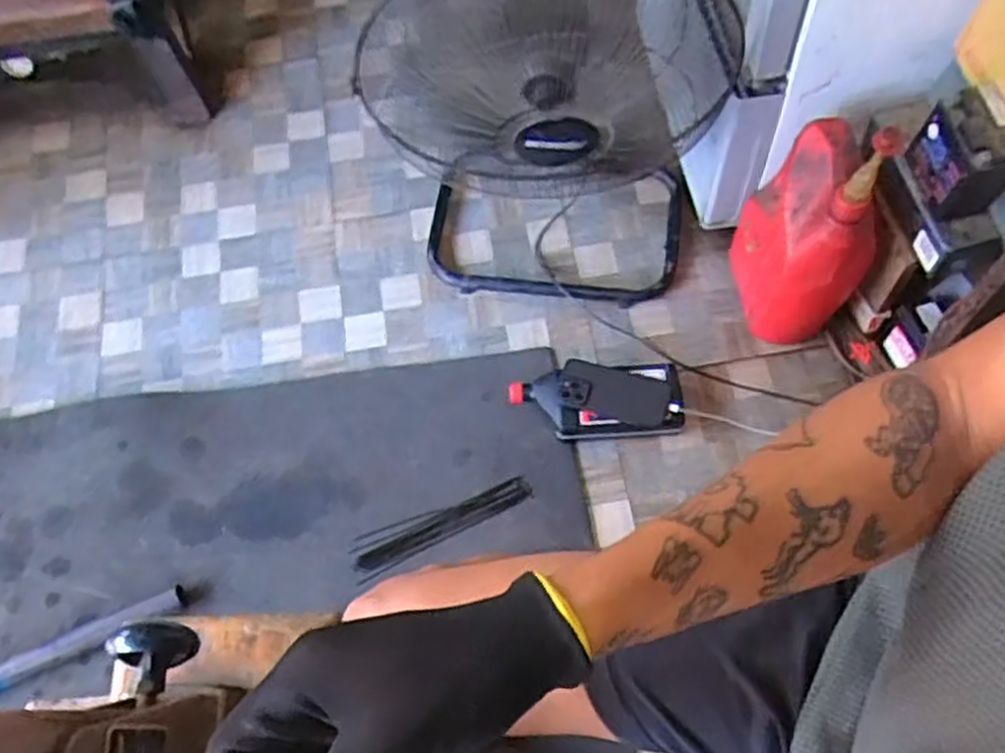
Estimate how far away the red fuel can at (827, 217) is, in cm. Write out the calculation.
Endpoints: (836, 117), (779, 345)
True size: about 32.8 cm
Size in pixels = sqrt((836 - 779)^2 + (345 - 117)^2) = 235 px
Focal length: about 750 px
Distance from the camera = focal length * true size / size in pixels = 750 * 32.8 / 235 = 104.7 cm
